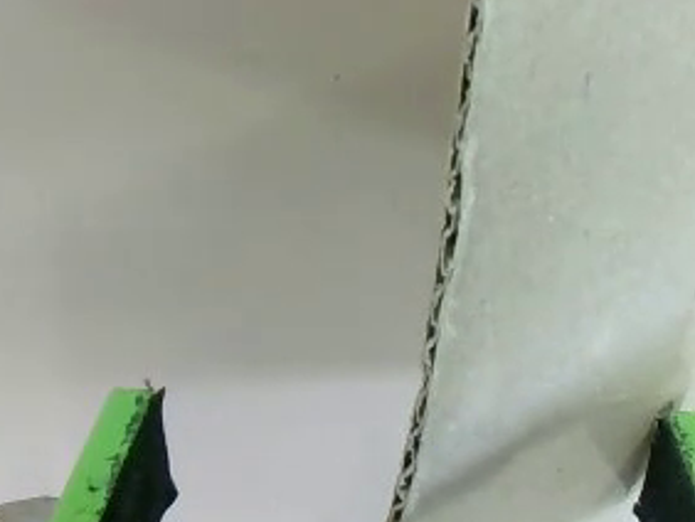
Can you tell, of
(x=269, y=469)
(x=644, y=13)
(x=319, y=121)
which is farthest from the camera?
(x=269, y=469)

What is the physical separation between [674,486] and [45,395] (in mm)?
225

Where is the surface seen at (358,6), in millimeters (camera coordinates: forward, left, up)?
(237, -3, 69)

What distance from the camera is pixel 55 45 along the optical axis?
23.0 cm

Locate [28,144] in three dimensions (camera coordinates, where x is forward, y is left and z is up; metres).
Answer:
(0.244, 0.092, 0.033)

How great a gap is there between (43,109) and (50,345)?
84mm

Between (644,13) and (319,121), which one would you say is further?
(319,121)

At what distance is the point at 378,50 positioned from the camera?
0.802 ft

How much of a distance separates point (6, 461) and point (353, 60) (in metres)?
0.193

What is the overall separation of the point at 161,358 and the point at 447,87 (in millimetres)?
129

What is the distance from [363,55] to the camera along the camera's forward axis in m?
0.245

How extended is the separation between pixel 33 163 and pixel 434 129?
0.118 meters

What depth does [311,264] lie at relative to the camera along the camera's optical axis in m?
0.280

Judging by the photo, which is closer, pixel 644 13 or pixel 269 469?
pixel 644 13

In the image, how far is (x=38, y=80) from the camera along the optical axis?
0.234m

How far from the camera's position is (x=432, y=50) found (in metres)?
0.247

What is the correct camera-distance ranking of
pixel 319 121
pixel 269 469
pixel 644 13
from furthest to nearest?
pixel 269 469, pixel 319 121, pixel 644 13

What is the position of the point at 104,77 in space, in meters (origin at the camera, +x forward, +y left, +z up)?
(0.237, 0.067, 0.050)

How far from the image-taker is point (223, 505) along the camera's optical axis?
33.4cm

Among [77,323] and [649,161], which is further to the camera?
[77,323]

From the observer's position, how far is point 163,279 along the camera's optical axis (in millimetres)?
275

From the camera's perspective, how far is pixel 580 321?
0.121 meters

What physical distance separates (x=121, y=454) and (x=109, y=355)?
171 millimetres
